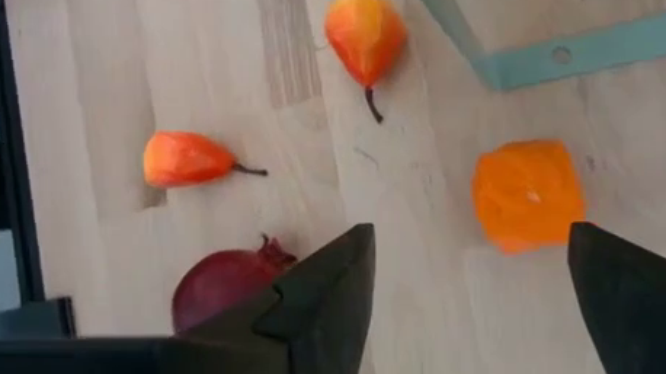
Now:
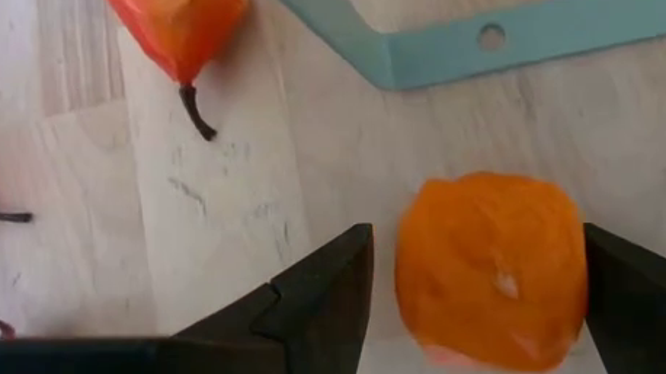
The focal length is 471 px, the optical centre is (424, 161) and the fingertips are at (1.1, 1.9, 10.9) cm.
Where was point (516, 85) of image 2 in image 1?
[577, 85]
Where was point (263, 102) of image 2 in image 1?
[413, 98]
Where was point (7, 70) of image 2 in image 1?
[246, 81]
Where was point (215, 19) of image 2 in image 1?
[389, 50]
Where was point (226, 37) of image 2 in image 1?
[393, 59]
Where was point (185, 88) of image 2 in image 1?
[367, 90]
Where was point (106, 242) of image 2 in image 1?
[315, 188]
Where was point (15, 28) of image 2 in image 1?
[249, 54]
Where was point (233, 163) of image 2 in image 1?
[394, 137]
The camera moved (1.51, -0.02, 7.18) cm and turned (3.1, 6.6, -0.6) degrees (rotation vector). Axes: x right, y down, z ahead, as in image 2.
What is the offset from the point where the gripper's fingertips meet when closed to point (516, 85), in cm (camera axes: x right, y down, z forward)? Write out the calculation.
In image 1: (577, 85)
Lens distortion: small
With the camera's turn undone = (577, 85) rotated by (-3.1, -6.6, 0.6) degrees = (519, 114)
Disparity in y = 114 - 85 = 29 px
Pixels from centre = 114 - 161 = -47 px
Depth = (focal length · move down - pixels from centre · move ahead) / disparity = (471 · (-0.02) - (-47) · 7.18) / 29 = (-9.42 - (-337.46)) / 29 = 328.04 / 29 = 11.3 cm
Right of the camera = (x - centre x) · depth / focal length = (516 - 424) · 11.3 / 471 = 2.2 cm
Down from the camera = (y - centre y) · depth / focal length = (85 - 161) · 11.3 / 471 = -1.8 cm
From the fingertips = (right, down, depth) - fingertips = (2.2, -1.8, 11.3) - (1.1, 1.9, 10.9) = (1.1, -3.7, 0.4) cm
Would closing now pinch that exact spot? no
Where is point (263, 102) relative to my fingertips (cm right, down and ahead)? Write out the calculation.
In image 1: (413, 98)
Lens distortion: small
With the camera's turn undone = (413, 98) rotated by (-3.1, -6.6, 0.6) degrees = (359, 123)
Disparity in x = 359 - 263 = 96 px
Pixels from centre = 359 - 424 = -65 px
Depth = (focal length · move right - pixels from centre · move ahead) / disparity = (471 · 1.51 - (-65) · 7.18) / 96 = (711.21 - (-466.7)) / 96 = 1177.91 / 96 = 12.3 cm
Right of the camera = (x - centre x) · depth / focal length = (263 - 424) · 12.3 / 471 = -4.2 cm
Down from the camera = (y - centre y) · depth / focal length = (102 - 161) · 12.3 / 471 = -1.5 cm
From the fingertips = (right, down, depth) - fingertips = (-4.2, -1.5, 12.3) - (1.1, 1.9, 10.9) = (-5.3, -3.4, 1.4) cm
Would closing now pinch that exact spot? no
